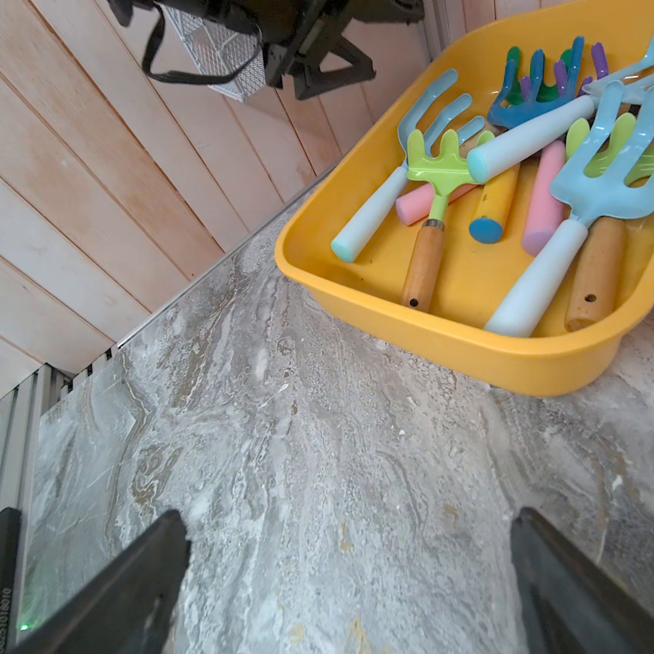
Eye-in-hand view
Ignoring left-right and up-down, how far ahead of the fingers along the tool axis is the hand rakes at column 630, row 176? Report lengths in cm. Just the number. 19.4
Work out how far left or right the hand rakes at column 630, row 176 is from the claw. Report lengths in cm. right 18.2
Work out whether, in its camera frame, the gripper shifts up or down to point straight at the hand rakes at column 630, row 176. up
